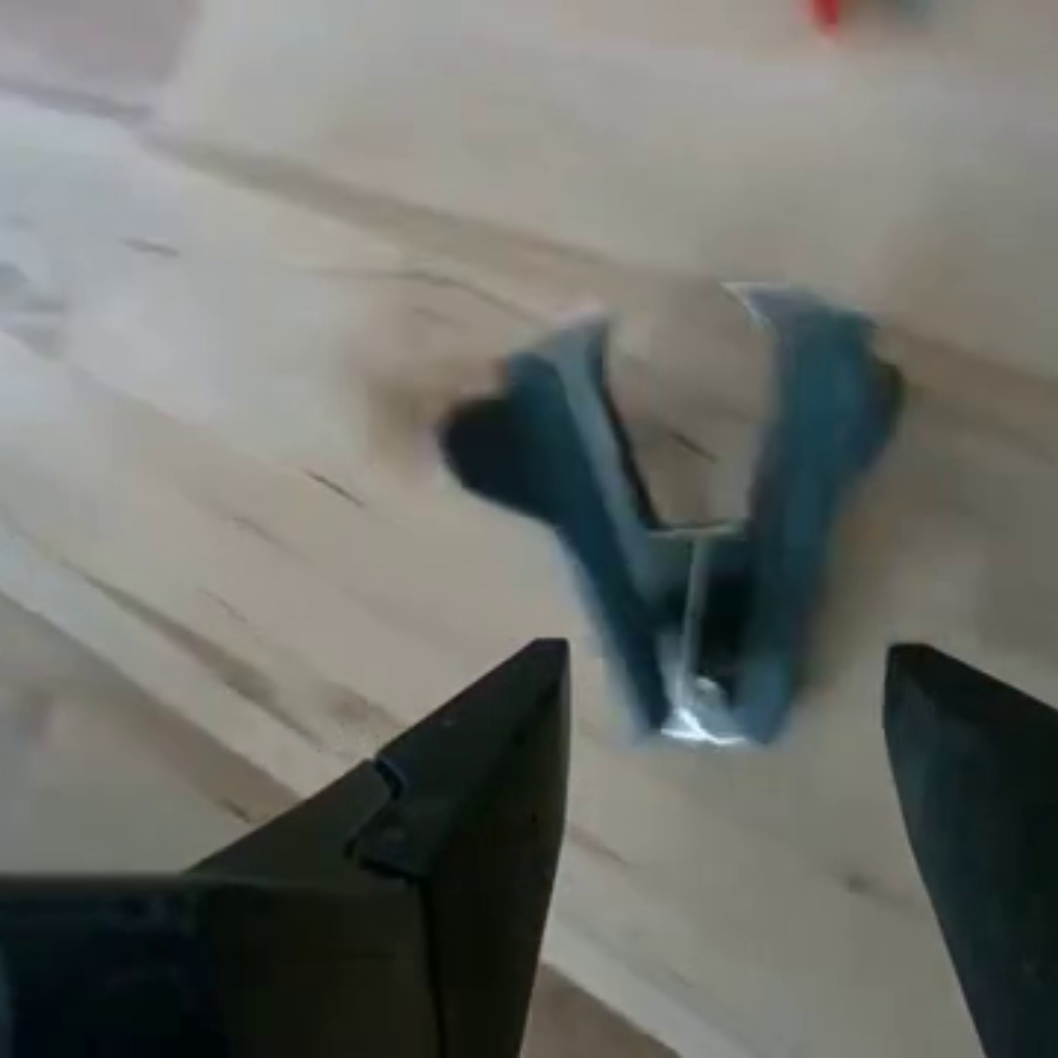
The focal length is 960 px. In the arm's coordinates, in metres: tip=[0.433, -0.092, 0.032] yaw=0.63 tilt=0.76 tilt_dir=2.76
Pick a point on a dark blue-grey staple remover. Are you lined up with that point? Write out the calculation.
Dark blue-grey staple remover: pixel (800, 492)
Spot straight below the gripper: (786, 713)
Gap right in the picture ≈ 0.006 m
Gap up in the picture ≈ 0.027 m
Picture right, in the arm's axes = (cos(yaw), sin(yaw)) = (cos(0.63), sin(0.63)) = (0.808, 0.589)
Picture up, in the arm's axes = (-sin(yaw), cos(yaw)) = (-0.589, 0.808)
Move = gap right * picture right + gap up * picture up = 0.006 * (0.808, 0.589) + 0.027 * (-0.589, 0.808) = (-0.011, 0.025) m
Goal = tip + move = (0.433, -0.092) + (-0.011, 0.025) = (0.422, -0.067) m
Length of the move = sqrt((-0.011)^2 + 0.025^2) = 0.027 m
Lined up (within 0.02 m)? 0.027 >= 0.02, so no
